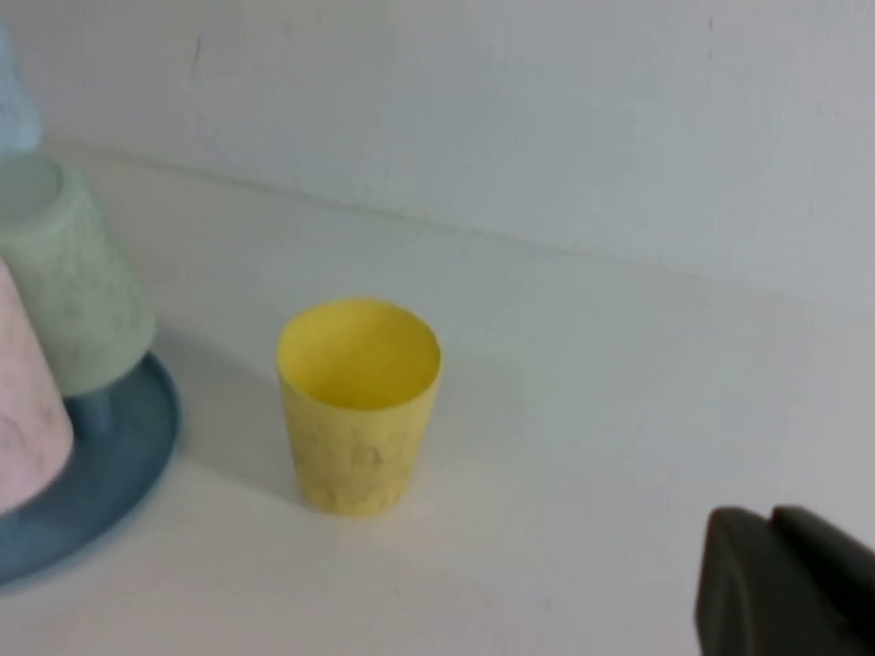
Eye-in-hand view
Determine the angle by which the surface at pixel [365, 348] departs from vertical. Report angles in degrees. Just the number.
15

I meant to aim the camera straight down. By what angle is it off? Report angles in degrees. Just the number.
49

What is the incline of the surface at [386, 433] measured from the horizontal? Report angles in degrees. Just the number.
86

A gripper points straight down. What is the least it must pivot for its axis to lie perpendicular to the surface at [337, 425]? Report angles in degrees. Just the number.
87

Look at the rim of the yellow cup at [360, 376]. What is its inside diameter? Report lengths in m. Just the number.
0.07

